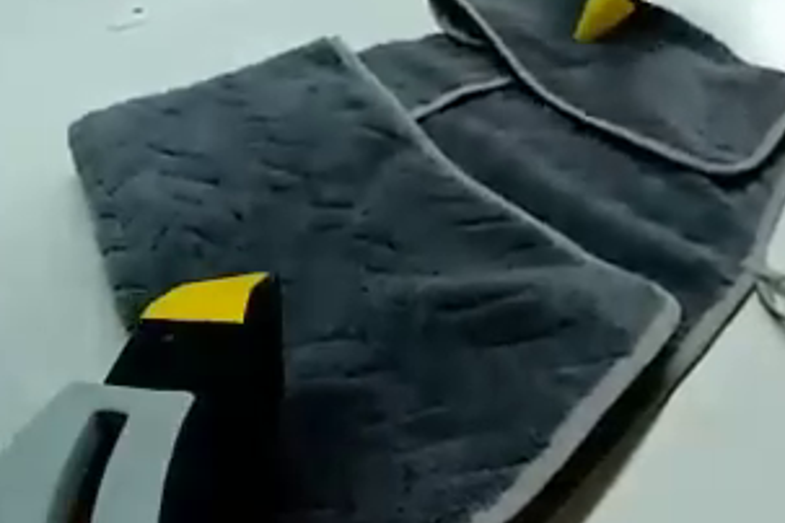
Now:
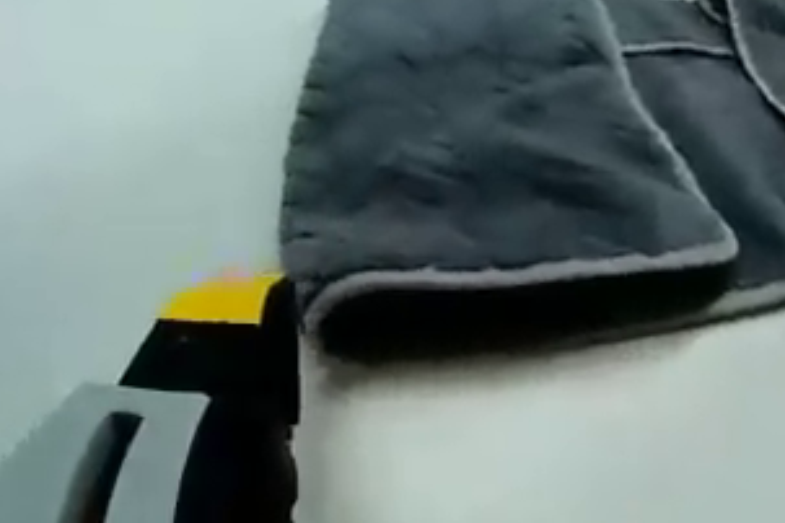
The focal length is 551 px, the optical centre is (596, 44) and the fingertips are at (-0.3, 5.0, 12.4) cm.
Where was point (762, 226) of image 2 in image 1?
[667, 262]
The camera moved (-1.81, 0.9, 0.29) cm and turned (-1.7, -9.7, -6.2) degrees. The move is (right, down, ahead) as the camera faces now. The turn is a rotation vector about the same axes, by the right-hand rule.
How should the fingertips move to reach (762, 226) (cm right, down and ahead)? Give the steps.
In image 1: (667, 262)
Lens distortion: too large to triangulate
Depth by eye ~ 20.8 cm
Right of the camera ~ 6.7 cm
Down from the camera ~ 7.4 cm
From the fingertips = (right, down, depth) - fingertips = (6.7, 7.4, 20.8) - (-0.3, 5.0, 12.4) = (7.0, 2.4, 8.4) cm
Between the fingers? no
